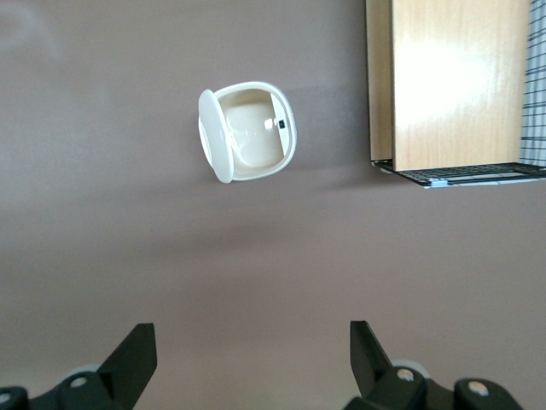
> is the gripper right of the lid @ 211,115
Yes
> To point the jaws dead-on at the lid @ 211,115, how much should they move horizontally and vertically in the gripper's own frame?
The gripper should go 7.7 cm left and 13.4 cm up.
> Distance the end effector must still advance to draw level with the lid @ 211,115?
29.0 cm ahead.
